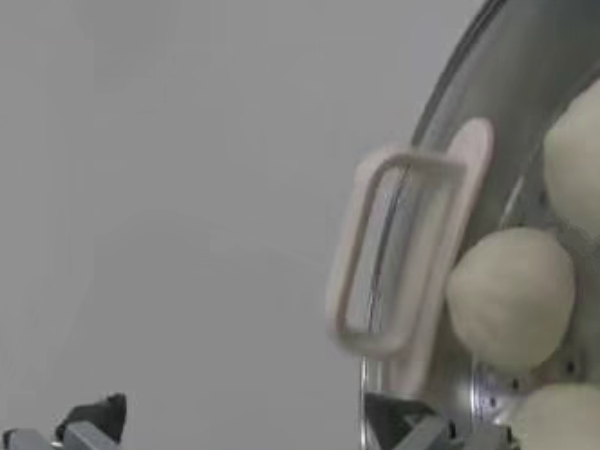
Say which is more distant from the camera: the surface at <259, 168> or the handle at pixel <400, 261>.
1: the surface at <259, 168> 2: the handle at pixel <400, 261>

1

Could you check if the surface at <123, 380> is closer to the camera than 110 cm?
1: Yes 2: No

1

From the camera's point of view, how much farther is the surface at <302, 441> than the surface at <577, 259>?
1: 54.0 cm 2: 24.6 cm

2

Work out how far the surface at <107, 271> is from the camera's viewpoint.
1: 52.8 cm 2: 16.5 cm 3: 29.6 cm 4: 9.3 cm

1

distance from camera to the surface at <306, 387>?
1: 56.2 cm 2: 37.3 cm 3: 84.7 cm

1

